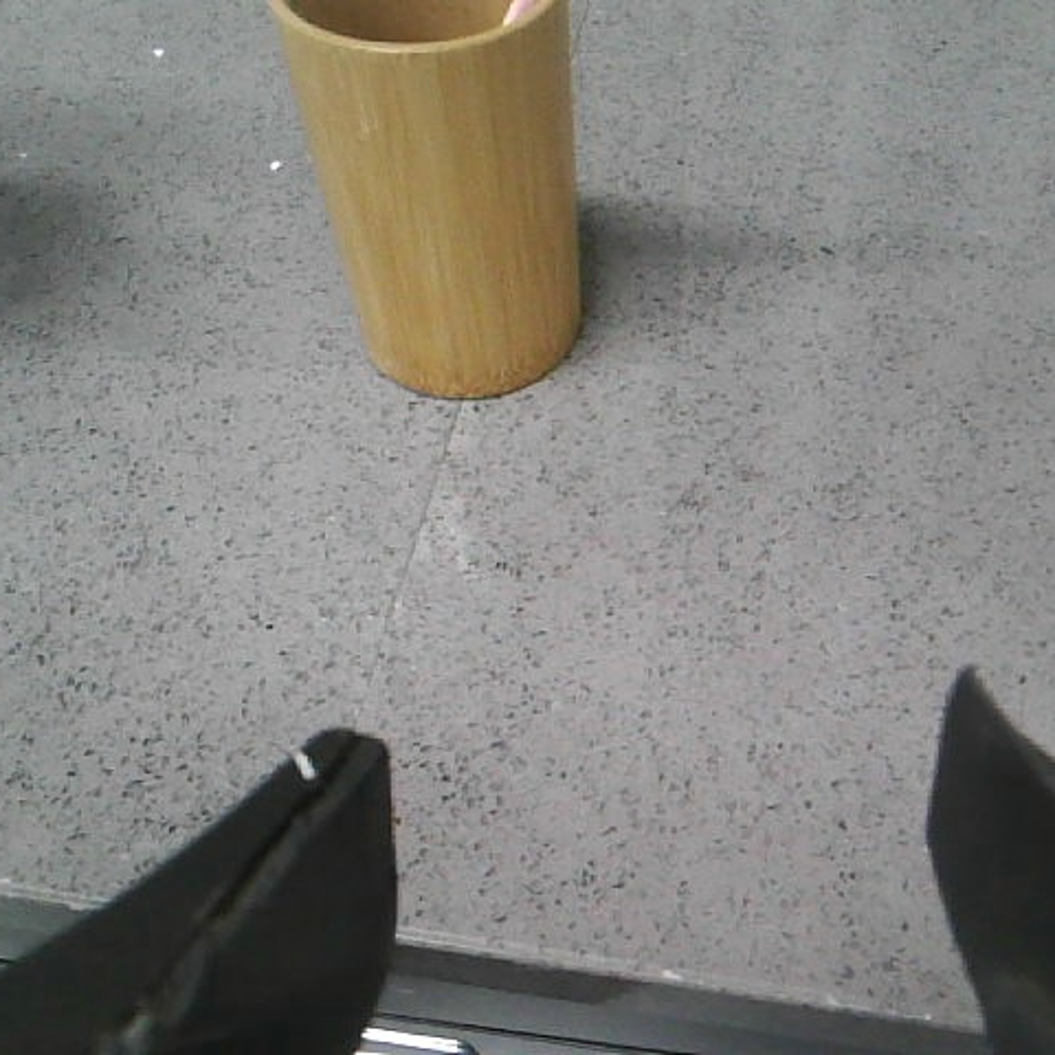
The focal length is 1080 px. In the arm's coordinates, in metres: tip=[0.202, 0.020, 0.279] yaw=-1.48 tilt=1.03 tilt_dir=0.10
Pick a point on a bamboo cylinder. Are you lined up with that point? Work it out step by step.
Bamboo cylinder: pixel (434, 104)
Where the gripper would land if lowered vertically: below the picture
Gap right in the picture ≈ -0.056 m
Gap up in the picture ≈ 0.209 m
Picture right, in the arm's axes = (cos(yaw), sin(yaw)) = (cos(-1.48), sin(-1.48)) = (0.091, -0.996)
Picture up, in the arm's axes = (-sin(yaw), cos(yaw)) = (0.996, 0.091)
Move = gap right · picture right + gap up · picture up = -0.056 · (0.091, -0.996) + 0.209 · (0.996, 0.091) = (0.203, 0.075) m
New position = tip + move = (0.202, 0.020) + (0.203, 0.075) = (0.405, 0.095) m
Distance to move = √(0.203² + 0.075²) = 0.216 m
Lined up (within 0.02 m)? 0.216 ≥ 0.02, so no
